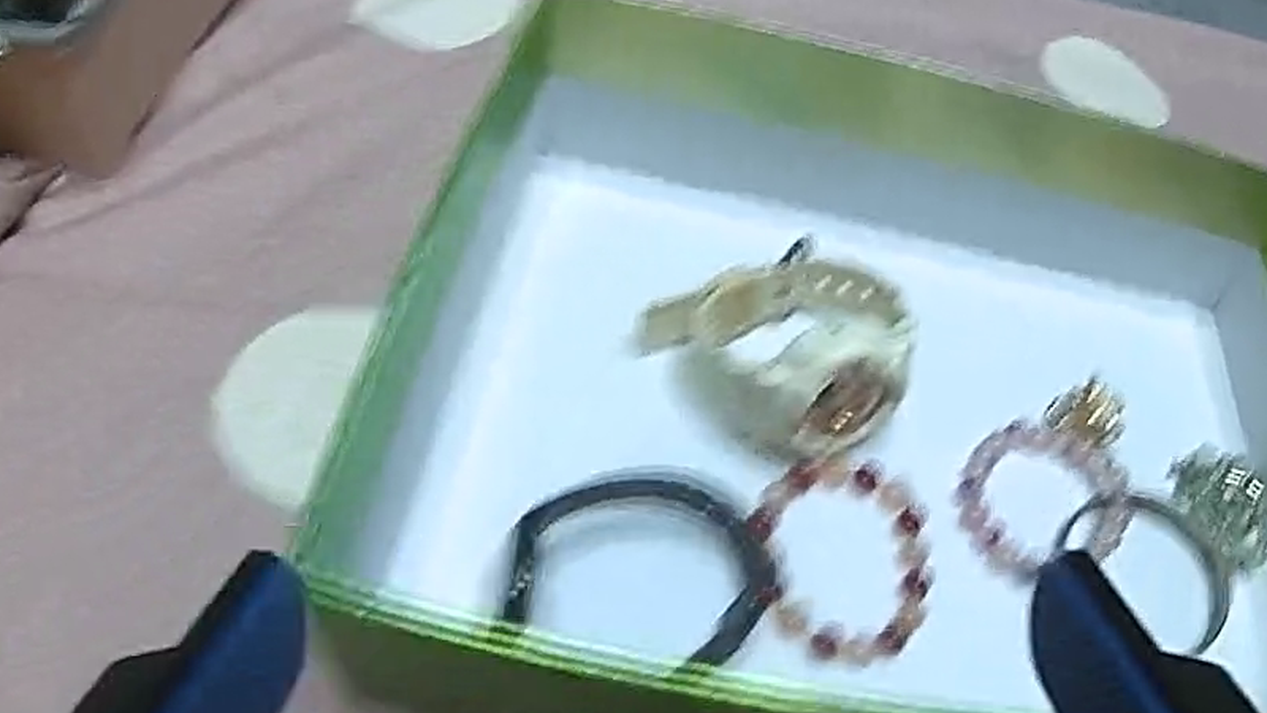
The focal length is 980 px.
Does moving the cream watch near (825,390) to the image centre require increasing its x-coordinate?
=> No.
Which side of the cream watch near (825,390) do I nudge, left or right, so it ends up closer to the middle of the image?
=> Right.
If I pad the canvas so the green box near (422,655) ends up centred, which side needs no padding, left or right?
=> Right.
